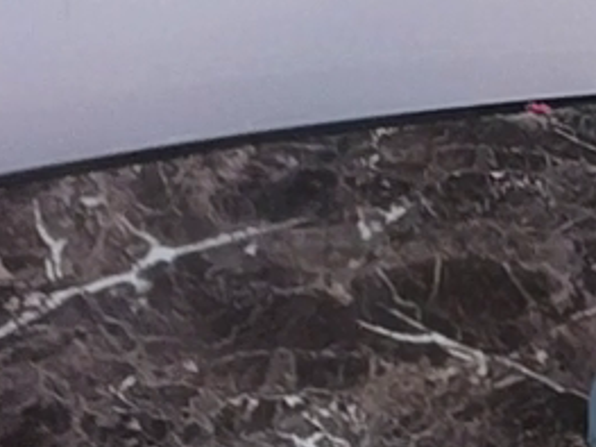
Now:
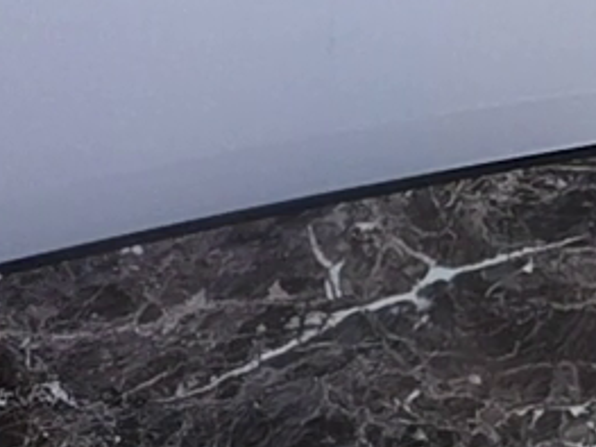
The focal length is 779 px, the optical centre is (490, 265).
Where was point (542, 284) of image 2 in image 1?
[264, 267]
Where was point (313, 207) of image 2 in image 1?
[41, 180]
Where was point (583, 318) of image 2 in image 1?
[303, 304]
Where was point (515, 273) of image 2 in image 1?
[237, 255]
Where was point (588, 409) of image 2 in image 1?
[303, 399]
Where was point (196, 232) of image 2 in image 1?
out of view
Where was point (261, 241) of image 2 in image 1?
out of view
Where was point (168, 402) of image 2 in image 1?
out of view
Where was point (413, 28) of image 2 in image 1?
out of view
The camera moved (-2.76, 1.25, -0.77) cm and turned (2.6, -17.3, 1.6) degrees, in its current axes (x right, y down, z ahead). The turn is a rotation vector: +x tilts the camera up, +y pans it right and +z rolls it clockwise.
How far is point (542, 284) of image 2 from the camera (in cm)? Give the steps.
Same point in image 1: (264, 267)
Lens distortion: too large to triangulate
Estimated depth ~ 49.5 cm
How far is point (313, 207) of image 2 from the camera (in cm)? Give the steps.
Same point in image 1: (41, 180)
Lens distortion: too large to triangulate
Estimated depth ~ 53.9 cm
